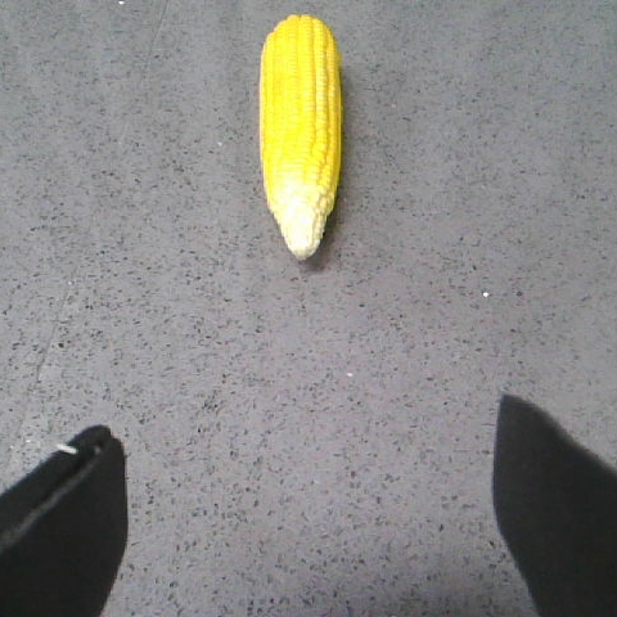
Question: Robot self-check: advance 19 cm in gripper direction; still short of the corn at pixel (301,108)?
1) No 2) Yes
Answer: 2) Yes

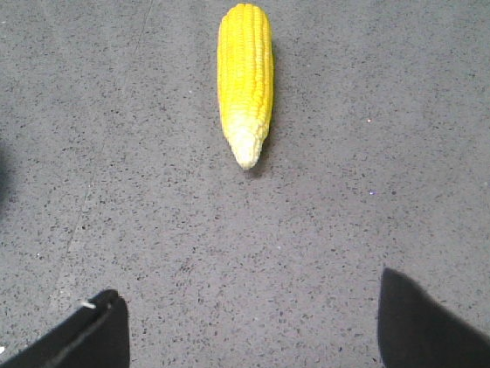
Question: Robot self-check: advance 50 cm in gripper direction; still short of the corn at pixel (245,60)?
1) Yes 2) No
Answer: 2) No

